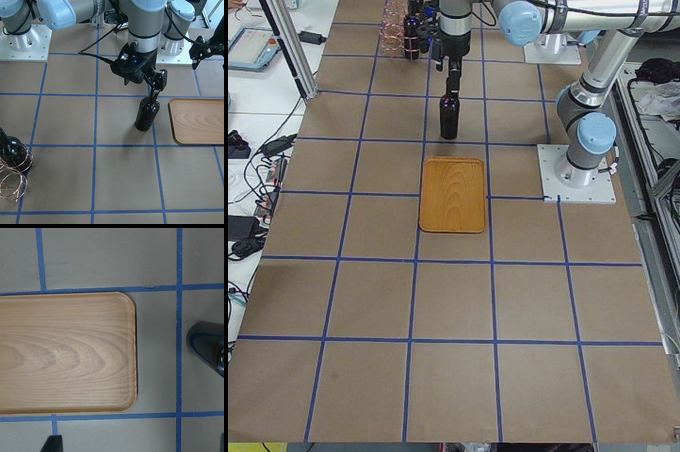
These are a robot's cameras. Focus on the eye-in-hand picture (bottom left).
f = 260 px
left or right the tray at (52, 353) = left
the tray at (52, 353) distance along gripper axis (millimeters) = 326
